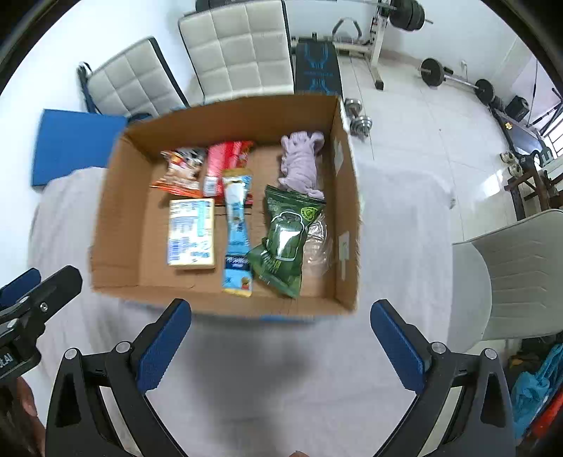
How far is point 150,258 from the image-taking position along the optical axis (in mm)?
311

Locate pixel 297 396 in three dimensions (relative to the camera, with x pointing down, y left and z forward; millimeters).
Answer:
(230, -24, 253)

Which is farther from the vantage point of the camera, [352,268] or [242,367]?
[242,367]

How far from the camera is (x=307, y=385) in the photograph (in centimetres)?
25.6

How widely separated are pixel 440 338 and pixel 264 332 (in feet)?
0.916

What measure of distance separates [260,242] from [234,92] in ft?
2.661

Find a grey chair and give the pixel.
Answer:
[509,274]

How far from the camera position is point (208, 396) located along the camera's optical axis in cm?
26.1

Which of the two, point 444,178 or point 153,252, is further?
point 444,178

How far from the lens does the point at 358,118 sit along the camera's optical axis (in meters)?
1.040

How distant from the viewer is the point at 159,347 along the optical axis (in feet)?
0.239

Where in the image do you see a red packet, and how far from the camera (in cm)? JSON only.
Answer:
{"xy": [225, 165], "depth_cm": 29.5}

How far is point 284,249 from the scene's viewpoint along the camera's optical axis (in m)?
0.252

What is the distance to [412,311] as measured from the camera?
0.263 meters

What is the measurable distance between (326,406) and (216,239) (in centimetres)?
30.2

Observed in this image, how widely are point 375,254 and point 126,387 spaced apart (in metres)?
0.303

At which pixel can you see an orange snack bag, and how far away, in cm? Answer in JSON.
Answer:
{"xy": [179, 172], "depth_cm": 28.1}

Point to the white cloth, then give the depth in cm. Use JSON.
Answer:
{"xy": [404, 229], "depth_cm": 28.7}

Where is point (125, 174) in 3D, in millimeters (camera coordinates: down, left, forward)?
(-104, 253, 274)

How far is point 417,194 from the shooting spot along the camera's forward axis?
29.6cm

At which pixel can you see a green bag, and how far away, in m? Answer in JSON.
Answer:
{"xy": [285, 243], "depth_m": 0.253}

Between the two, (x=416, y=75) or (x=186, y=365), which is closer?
(x=186, y=365)

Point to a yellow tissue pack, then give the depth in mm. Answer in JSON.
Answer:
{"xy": [192, 233], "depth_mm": 266}
